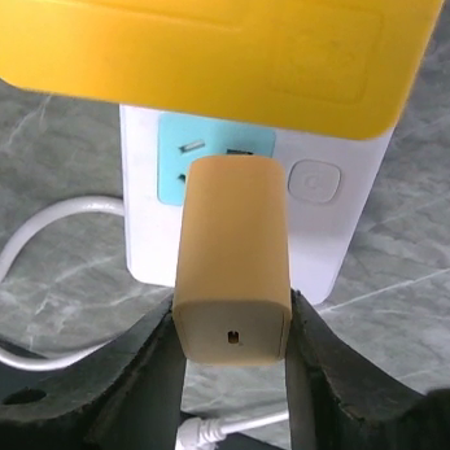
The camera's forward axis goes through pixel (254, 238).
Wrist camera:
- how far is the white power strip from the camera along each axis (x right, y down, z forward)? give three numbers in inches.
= [0.9, -0.8, 6.0]
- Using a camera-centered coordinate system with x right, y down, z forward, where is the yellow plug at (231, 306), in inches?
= [-0.2, 0.6, 4.6]
